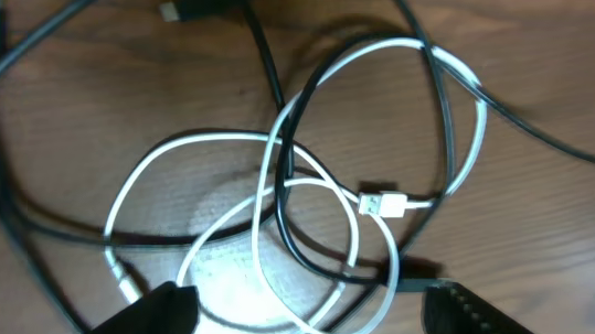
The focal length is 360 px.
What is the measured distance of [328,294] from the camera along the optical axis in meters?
0.205

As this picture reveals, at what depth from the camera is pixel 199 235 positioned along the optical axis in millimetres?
183

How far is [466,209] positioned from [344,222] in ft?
0.262

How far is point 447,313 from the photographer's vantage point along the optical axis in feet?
0.294

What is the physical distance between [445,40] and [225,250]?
164mm

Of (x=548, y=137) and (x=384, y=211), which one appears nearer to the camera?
(x=384, y=211)

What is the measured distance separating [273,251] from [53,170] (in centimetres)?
11.0

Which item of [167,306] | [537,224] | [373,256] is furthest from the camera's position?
[537,224]

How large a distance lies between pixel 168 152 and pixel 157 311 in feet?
0.341

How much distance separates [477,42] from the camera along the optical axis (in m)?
0.199

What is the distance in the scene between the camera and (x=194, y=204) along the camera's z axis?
7.07 inches

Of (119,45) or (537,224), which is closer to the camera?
(119,45)

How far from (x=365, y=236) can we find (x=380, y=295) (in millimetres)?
41

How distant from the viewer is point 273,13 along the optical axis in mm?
173

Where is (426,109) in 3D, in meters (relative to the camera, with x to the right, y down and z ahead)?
(0.073, -0.032, 0.199)

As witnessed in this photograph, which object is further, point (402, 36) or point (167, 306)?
point (402, 36)

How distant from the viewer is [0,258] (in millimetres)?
165

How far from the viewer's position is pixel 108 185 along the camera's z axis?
170mm

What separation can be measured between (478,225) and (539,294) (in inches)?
3.20

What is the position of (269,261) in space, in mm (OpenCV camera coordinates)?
(-15, 51, 194)

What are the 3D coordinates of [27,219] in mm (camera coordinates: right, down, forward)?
(-121, 24, 164)

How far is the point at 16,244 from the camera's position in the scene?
0.539 ft

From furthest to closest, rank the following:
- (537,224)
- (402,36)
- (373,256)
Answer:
(537,224) > (373,256) > (402,36)
